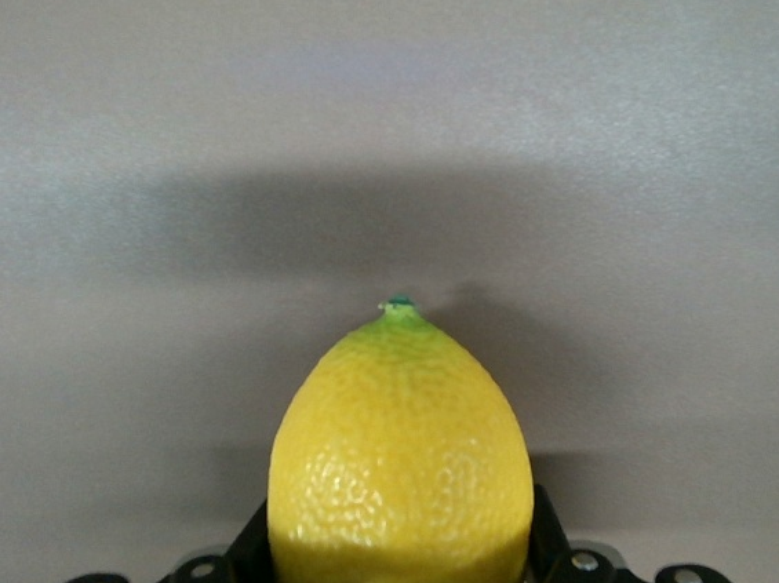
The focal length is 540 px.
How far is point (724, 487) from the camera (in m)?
0.16
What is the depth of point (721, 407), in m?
0.15
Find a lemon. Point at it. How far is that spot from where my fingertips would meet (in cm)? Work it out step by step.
Where the fingertips would meet: pixel (409, 505), depth ≈ 16.4 cm
Lemon: pixel (400, 495), depth ≈ 10.4 cm
Ahead = object depth − fingertip depth = 10.4 − 16.4 = -6.0 cm
Right of the fingertips ≈ 0.2 cm
Down from the fingertips ≈ -2.4 cm
Distance = √(ahead² + right² + down²) = √((-6.0)² + 0.2² + (-2.4)²) = 6.5 cm
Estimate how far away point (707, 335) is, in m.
0.15
